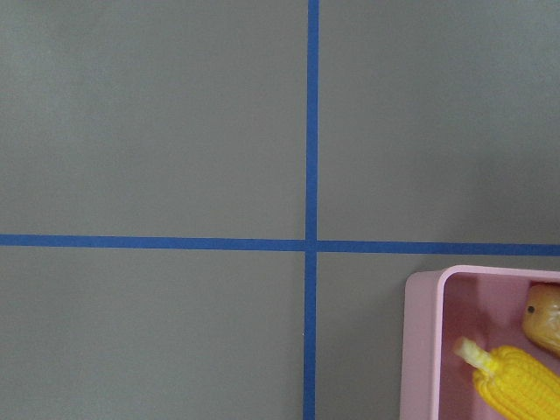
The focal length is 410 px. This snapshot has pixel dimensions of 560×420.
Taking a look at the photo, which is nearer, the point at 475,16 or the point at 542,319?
the point at 542,319

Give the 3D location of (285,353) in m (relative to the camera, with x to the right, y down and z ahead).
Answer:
(0.005, 0.121, 0.347)

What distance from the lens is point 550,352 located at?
0.34 m

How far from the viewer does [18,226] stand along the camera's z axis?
362 millimetres

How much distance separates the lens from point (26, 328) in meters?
0.35

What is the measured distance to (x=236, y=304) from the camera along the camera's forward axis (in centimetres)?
35.2

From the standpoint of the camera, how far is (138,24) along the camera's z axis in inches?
14.85

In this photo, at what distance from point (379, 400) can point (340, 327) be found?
6.7 cm

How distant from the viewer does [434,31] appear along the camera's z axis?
370 millimetres

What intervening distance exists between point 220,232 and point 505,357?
24.9 cm

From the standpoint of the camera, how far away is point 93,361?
0.35 meters

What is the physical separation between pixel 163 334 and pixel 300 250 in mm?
139

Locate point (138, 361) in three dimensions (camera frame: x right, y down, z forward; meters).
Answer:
(-0.121, 0.128, 0.349)

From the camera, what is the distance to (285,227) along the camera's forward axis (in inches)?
14.05

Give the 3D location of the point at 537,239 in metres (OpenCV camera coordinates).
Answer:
(0.223, 0.023, 0.351)

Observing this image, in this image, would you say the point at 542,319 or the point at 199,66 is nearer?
the point at 542,319

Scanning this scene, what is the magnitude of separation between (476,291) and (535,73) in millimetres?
203

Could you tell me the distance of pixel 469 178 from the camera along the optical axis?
0.36 m

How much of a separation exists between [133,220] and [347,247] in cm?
19.0

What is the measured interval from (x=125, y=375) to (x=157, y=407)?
3.8 cm
